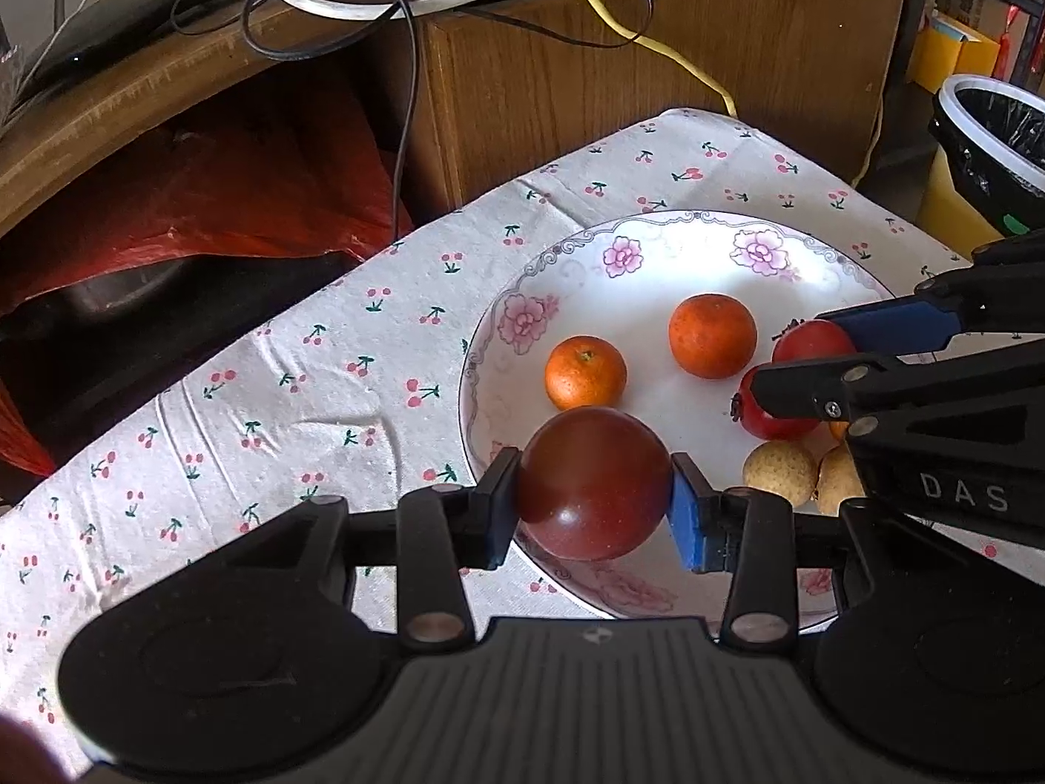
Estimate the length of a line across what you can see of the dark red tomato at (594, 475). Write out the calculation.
True size ~ 3.9 cm
Edges: (594, 406), (594, 559)
Apparent size = 559 - 406 = 153 px
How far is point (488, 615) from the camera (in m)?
0.168
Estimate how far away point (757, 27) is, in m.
0.342
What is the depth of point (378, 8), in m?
0.194
